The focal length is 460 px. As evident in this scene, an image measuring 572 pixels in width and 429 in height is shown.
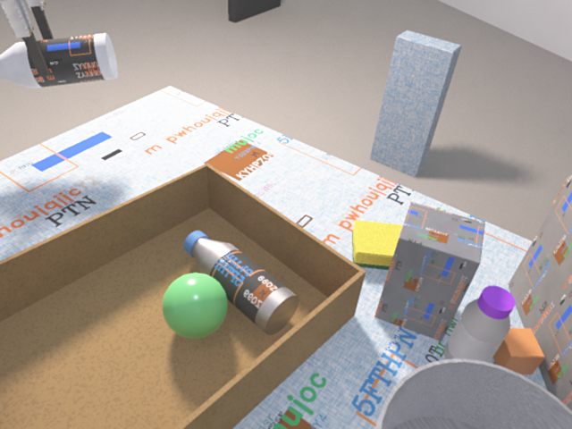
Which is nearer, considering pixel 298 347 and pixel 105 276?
pixel 298 347

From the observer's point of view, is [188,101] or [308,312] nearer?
[308,312]

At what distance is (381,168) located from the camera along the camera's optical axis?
1.92 m

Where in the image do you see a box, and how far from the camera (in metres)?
[431, 270], 0.454 metres

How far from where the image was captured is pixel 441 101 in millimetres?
1685

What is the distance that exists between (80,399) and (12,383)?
6.9 centimetres

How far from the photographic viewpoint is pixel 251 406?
0.43 meters

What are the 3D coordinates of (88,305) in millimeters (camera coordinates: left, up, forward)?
(219, -101, 513)

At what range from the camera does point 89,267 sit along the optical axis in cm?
54.3

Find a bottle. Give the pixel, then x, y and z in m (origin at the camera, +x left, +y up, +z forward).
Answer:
[482,326], at (-0.185, -0.106, 0.435)

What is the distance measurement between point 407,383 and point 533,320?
0.736ft

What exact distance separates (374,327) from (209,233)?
242mm

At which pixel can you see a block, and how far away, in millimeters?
(519, 351), 465 millimeters

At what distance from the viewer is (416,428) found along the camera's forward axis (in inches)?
16.95

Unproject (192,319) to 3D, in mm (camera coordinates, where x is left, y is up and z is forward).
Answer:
(91, -102, 449)

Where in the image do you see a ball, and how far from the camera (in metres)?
(195,306), 0.449 metres

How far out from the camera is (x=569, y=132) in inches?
88.57

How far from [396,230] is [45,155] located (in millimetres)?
547

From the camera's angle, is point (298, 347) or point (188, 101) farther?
point (188, 101)

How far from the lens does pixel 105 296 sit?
0.52 meters

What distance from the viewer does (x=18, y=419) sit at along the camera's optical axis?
41.5cm
